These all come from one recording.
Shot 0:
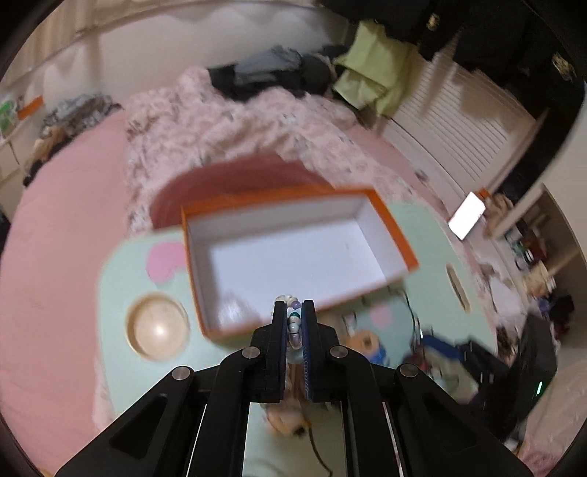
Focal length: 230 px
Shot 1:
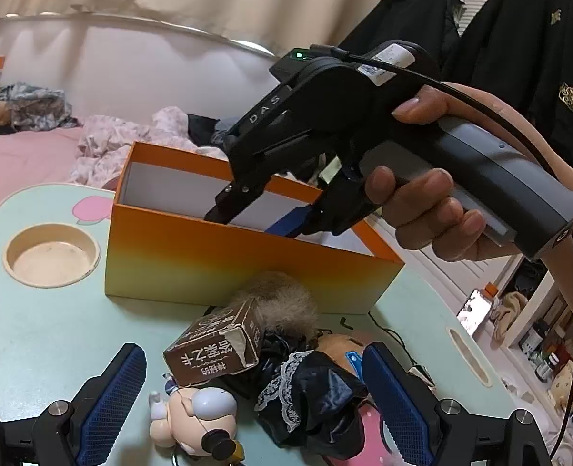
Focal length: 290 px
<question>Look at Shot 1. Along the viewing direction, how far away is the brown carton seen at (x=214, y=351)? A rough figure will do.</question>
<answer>Maybe 12 cm.</answer>
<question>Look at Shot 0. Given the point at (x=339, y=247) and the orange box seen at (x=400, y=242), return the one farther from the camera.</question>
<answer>The point at (x=339, y=247).</answer>
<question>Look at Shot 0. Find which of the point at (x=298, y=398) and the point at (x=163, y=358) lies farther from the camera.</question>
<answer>That would be the point at (x=163, y=358).</answer>
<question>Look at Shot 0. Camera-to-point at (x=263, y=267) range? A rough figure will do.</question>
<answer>Looks like 26 cm.</answer>
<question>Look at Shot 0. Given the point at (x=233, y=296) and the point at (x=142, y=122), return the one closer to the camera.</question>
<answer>That's the point at (x=233, y=296).</answer>
